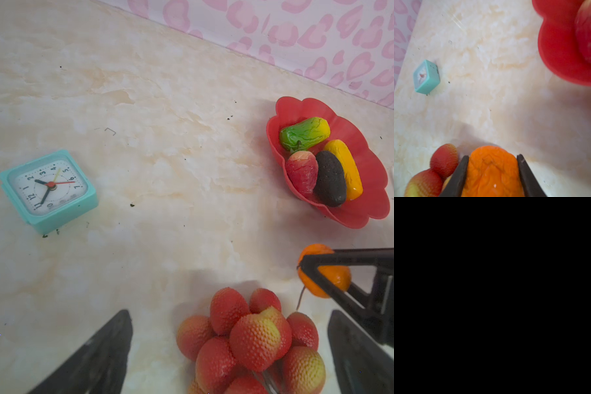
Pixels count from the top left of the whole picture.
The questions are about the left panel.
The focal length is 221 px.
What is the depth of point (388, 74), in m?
0.643
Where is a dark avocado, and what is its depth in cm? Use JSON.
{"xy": [329, 179], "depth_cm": 36.2}
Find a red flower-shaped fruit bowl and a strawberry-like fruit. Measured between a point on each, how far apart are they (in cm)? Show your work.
Red flower-shaped fruit bowl: at (364, 218), depth: about 33.5 cm
Strawberry-like fruit: at (302, 173), depth: about 34.4 cm
Gap across the image: about 11.3 cm
Depth gap = 34.4 - 33.5 = 0.9 cm
Straight-line distance = sqrt(gap across the image^2 + depth gap^2) = sqrt(11.3^2 + 0.9^2) = 11.3 cm
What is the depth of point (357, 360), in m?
0.074
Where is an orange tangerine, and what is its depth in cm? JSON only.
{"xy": [335, 277], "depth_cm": 21.1}
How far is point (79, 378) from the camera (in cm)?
6.3
